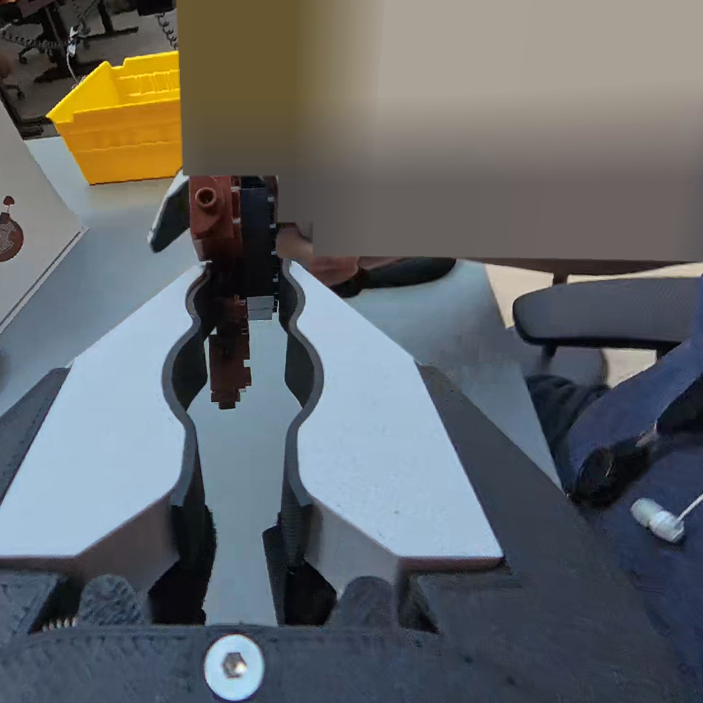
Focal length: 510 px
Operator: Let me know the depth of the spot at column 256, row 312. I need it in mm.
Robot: 139 millimeters
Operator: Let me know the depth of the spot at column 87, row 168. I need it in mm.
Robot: 604 millimeters
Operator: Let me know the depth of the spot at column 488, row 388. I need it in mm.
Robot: 378 millimeters
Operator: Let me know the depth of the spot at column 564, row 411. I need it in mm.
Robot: 482 millimeters
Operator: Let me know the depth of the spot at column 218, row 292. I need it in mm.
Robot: 125 millimeters
